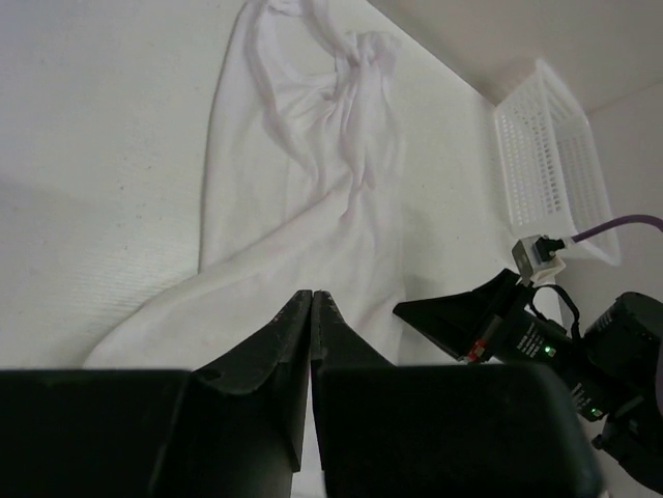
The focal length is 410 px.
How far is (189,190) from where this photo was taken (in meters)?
0.334

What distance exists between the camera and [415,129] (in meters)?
0.582

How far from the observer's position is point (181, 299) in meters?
0.309

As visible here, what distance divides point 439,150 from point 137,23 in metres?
0.433

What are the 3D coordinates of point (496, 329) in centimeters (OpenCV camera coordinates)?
(16.3, 7.0, 37.9)

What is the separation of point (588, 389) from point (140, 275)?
38.8 centimetres

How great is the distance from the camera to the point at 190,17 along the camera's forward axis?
37.5cm

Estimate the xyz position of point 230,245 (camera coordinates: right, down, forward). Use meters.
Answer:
(-0.080, -0.008, 0.346)

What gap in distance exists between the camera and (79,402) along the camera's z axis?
32 mm

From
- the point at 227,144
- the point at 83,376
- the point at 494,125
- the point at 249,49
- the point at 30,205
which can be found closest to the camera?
the point at 83,376

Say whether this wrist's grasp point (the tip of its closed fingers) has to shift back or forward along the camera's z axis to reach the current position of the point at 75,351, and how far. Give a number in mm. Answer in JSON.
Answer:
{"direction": "forward", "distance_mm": 108}

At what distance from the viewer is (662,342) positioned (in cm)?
30.2

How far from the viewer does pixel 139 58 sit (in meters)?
0.332

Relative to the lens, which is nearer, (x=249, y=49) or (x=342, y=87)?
(x=249, y=49)

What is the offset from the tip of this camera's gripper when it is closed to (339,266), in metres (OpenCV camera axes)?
(0.021, -0.005, 0.271)

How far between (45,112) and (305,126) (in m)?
0.240

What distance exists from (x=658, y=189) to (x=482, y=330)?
61.4cm

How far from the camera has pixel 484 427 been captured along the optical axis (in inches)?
1.20

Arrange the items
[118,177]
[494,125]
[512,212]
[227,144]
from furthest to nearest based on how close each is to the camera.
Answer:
[494,125] > [512,212] > [227,144] > [118,177]

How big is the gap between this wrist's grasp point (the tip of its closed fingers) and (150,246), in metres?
0.199

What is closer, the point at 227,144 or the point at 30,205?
the point at 30,205

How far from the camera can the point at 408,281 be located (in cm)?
49.0

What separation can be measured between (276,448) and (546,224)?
68.7 cm

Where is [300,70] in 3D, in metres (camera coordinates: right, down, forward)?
(-0.026, -0.209, 0.456)

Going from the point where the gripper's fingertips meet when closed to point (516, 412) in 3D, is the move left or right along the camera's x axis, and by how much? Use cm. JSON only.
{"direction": "right", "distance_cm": 2.0}

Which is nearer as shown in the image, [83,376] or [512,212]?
[83,376]

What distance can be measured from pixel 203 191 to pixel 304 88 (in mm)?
188
